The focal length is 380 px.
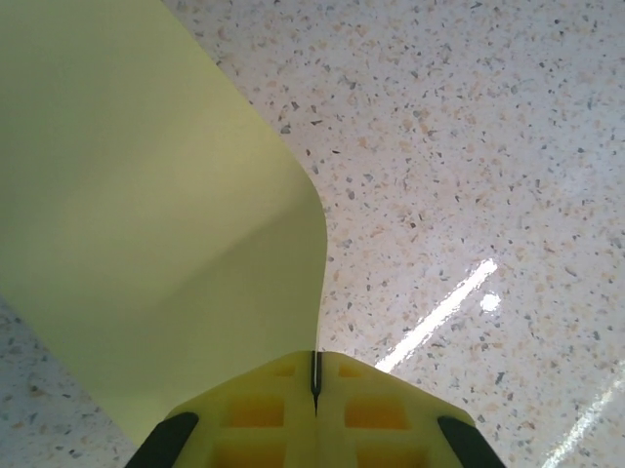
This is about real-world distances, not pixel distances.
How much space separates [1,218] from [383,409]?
133mm

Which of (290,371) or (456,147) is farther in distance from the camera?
(456,147)

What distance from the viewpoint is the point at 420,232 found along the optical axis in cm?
15.0

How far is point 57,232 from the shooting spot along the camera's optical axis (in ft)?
0.416

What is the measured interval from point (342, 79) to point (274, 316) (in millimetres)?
94

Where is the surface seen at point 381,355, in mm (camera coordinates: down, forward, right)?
(47, 146, 26)

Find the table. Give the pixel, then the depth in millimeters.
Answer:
(488, 146), 156 millimeters

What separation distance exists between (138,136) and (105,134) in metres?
0.011

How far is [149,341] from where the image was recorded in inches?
5.16

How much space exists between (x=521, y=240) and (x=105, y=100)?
0.168m

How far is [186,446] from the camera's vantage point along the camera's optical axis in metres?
0.054

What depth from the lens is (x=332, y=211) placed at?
14.5cm

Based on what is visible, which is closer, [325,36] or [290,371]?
[290,371]

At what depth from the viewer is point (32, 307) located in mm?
126

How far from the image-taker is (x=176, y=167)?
0.134 metres

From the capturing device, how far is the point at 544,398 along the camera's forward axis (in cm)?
15.7

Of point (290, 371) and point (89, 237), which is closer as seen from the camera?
point (290, 371)

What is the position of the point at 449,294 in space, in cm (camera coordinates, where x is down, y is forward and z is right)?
(2.5, 15.1, 5.5)
